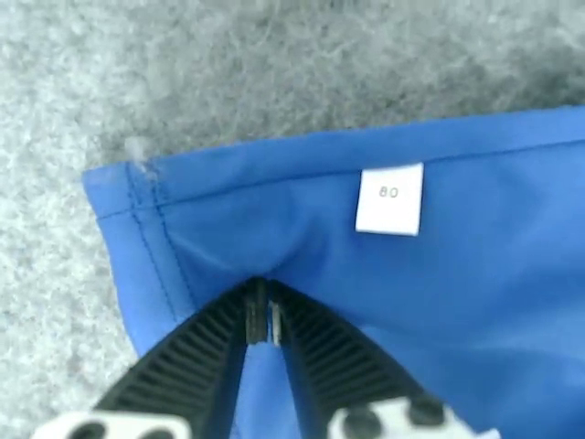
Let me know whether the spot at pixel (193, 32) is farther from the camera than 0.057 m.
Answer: yes
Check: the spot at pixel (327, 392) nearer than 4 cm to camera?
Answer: no
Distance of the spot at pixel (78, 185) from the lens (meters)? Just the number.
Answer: 0.114
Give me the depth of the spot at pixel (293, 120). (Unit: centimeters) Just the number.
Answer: 10.6
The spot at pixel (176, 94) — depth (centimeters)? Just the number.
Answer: 10.6
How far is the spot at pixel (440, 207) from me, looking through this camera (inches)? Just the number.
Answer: 4.2
